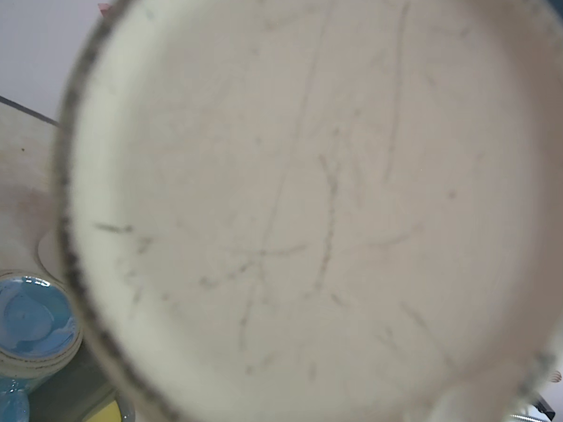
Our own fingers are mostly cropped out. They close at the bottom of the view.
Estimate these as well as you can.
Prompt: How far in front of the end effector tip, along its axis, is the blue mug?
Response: Roughly 101 mm.

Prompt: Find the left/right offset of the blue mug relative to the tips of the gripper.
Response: Left by 207 mm.

